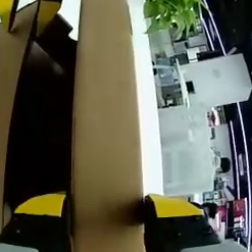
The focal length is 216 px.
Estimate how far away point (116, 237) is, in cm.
9.6
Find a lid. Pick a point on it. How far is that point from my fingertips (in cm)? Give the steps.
Where the fingertips would meet: at (117, 186), depth ≈ 12.8 cm
Lid: at (104, 105), depth ≈ 13.0 cm
Forward = object depth − fingertip depth = 13.0 − 12.8 = 0.2 cm
Right of the fingertips ≈ -0.8 cm
Down from the fingertips ≈ -5.1 cm
Total distance = √(forward² + right² + down²) = √(0.2² + (-0.8)² + (-5.1)²) = 5.2 cm
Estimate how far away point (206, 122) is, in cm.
105.3
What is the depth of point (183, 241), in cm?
6.2
